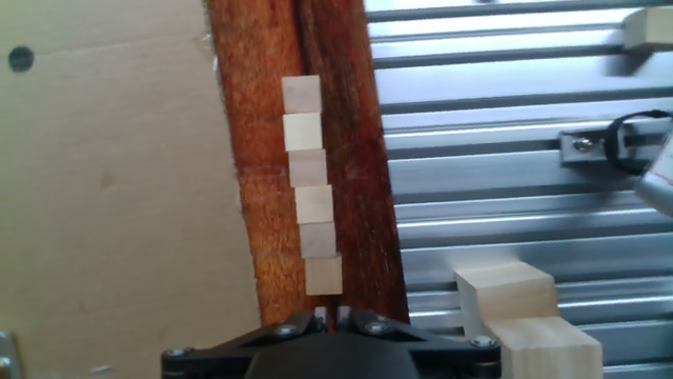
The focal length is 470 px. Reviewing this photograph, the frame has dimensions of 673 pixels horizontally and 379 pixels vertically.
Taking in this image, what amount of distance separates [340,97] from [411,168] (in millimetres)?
88

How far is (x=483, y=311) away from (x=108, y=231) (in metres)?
0.31

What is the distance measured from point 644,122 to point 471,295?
7.77 inches

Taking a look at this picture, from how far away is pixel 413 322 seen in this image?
0.42 m

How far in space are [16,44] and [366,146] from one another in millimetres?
302

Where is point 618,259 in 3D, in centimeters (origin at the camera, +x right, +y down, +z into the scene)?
(24.8, 6.6, 42.4)

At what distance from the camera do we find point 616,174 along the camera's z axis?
0.42m

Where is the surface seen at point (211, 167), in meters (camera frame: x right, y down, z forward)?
(-0.108, -0.015, 0.402)

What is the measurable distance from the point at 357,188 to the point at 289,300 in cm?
11.4

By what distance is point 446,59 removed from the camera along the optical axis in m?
0.41

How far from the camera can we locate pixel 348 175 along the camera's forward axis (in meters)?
0.41

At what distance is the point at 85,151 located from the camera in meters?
0.40

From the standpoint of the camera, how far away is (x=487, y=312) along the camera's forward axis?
361 millimetres

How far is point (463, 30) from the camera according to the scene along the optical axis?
0.41 meters

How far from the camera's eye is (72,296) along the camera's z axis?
40.0 centimetres

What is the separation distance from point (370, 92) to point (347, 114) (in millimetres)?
28

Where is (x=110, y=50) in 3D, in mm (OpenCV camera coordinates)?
(-189, -112, 395)

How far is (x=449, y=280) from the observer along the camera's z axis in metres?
0.42
